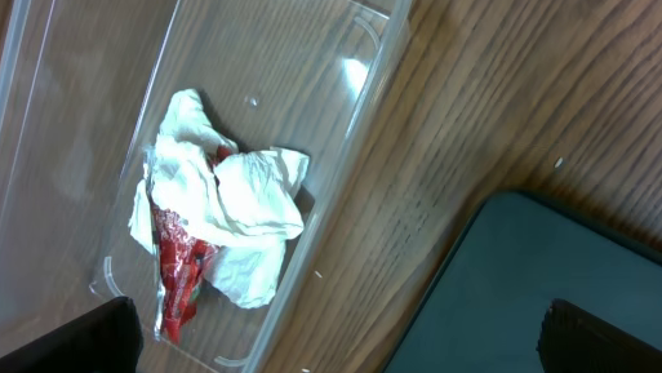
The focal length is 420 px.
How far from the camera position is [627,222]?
0.23 metres

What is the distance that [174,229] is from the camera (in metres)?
0.28

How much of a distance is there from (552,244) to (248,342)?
223mm

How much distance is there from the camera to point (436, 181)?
0.850ft

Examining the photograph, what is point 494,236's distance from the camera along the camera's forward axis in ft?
0.82

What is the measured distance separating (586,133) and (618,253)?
7.0 cm

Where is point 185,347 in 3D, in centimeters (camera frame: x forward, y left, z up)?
(33.9, 11.5, -12.8)

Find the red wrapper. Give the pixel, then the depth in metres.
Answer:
(177, 275), 0.286 metres

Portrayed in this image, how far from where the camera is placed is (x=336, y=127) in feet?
0.89

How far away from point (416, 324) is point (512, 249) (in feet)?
0.26

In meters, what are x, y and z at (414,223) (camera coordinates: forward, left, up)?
(0.268, -0.054, -0.024)

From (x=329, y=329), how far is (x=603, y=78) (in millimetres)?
232

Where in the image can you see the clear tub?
(355, 14)

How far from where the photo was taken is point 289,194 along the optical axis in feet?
0.88

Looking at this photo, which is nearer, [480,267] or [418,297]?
[480,267]

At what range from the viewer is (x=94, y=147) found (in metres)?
0.30

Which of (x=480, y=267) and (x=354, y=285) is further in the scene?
(x=354, y=285)

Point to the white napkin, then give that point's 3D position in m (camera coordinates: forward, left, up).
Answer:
[245,216], at (0.262, 0.052, -0.018)

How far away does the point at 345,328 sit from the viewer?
29.5 cm
